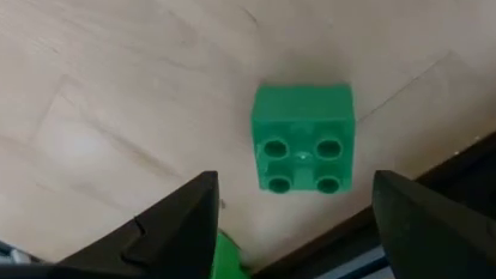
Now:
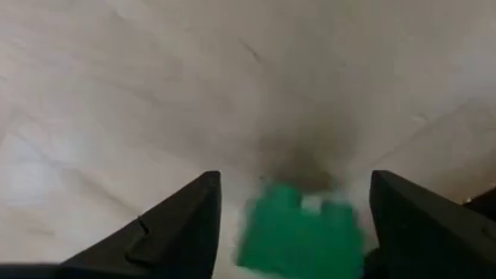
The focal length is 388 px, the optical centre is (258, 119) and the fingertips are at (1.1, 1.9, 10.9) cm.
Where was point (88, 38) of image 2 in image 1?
[121, 14]
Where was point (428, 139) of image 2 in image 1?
[413, 94]
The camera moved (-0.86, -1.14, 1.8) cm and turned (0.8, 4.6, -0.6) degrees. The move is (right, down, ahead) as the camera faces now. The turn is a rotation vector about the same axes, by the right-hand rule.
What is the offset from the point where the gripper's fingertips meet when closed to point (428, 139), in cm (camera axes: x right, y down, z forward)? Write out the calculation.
Match in image 1: (413, 94)
Lens distortion: small
Corrected for the turn = (413, 94) rotated by (-0.8, -4.6, 0.6) degrees = (378, 101)
Parallax in x = 378 - 428 = -50 px
Pixels from centre = 378 - 258 = 120 px
Depth = (focal length × move right - pixels from centre × move ahead) / parallax = (388 × (-0.86) - 120 × 1.8) / (-50) = (-333.68 - 216) / (-50) = -549.68 / (-50) = 11.0 cm
Right of the camera = (x - centre x) × depth / focal length = (428 - 258) × 11.0 / 388 = 4.8 cm
Down from the camera = (y - centre y) × depth / focal length = (139 - 119) × 11.0 / 388 = 0.6 cm
Offset = (right, down, depth) - fingertips = (4.8, 0.6, 11.0) - (1.1, 1.9, 10.9) = (3.7, -1.3, 0.1) cm
Would the fingertips close on that exact spot? maybe
